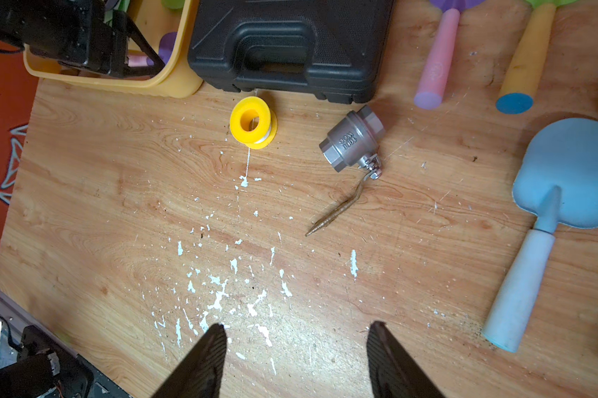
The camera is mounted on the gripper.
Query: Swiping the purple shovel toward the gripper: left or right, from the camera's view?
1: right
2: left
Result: 2
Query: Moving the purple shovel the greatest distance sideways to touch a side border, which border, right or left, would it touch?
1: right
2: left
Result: 2
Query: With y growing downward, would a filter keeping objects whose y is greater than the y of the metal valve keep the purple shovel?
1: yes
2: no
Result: 2
